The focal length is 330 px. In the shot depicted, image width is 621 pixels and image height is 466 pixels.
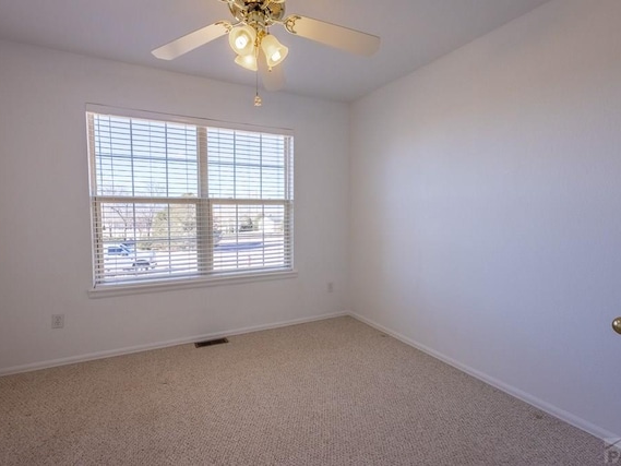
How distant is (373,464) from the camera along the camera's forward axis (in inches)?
63.9

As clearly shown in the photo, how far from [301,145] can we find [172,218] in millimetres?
1528

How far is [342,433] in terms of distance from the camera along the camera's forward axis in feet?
6.03

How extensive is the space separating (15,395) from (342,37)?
2.97m

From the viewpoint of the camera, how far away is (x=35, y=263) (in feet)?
8.03

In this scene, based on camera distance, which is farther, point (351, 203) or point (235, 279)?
point (351, 203)

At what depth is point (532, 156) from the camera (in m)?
2.14

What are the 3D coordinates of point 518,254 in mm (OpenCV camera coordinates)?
(1378, 144, 2236)

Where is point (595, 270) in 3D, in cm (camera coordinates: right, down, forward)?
(157, 21, 189)

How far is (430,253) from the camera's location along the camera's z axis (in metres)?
2.90

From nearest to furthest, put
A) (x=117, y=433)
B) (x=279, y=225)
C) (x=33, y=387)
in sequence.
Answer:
(x=117, y=433), (x=33, y=387), (x=279, y=225)

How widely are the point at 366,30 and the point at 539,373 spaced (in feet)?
8.22

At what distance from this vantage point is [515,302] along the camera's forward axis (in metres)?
2.27

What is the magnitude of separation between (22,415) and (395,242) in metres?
3.08

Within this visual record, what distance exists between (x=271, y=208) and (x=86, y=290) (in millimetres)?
1808

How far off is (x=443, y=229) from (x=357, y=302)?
1.45 m

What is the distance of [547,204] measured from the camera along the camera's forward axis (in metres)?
2.07

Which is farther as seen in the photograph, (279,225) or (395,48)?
(279,225)

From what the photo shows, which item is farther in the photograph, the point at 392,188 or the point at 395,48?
the point at 392,188

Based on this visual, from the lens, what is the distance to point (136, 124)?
2784mm

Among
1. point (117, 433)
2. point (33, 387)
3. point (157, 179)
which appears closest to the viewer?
point (117, 433)

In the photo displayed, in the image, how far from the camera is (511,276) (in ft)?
7.51

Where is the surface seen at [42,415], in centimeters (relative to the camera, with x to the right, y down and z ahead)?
(-163, 110, 193)
